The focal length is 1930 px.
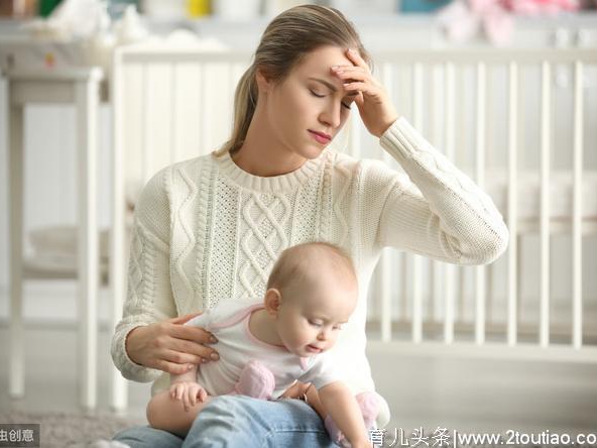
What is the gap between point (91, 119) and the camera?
483 centimetres

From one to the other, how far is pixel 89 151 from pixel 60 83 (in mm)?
223

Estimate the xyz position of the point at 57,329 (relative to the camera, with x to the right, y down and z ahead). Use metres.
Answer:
(-0.91, 0.40, 7.34)

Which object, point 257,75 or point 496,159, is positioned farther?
point 496,159

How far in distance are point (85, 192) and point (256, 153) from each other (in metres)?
2.00

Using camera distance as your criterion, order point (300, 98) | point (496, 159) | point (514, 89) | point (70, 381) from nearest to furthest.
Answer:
point (300, 98), point (514, 89), point (70, 381), point (496, 159)

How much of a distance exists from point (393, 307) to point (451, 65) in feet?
9.99

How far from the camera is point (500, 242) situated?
2.70 m

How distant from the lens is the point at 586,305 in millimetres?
6989

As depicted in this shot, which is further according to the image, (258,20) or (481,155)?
(258,20)

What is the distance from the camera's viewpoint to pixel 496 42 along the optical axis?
686 cm

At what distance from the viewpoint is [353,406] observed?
7.87 feet

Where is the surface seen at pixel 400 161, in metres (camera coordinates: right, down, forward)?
(0.14, -0.09, 2.71)

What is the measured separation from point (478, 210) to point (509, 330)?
180 cm

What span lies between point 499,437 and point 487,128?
2.44 meters

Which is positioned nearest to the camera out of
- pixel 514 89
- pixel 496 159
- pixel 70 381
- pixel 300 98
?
pixel 300 98

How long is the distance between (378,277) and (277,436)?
176 inches

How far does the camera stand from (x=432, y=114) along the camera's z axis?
4565mm

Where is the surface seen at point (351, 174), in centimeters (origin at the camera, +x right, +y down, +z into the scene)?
(8, -7, 287)

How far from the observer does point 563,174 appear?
5354mm

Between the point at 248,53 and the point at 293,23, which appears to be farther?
the point at 248,53

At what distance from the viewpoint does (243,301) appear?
256 cm

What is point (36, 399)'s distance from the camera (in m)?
5.03
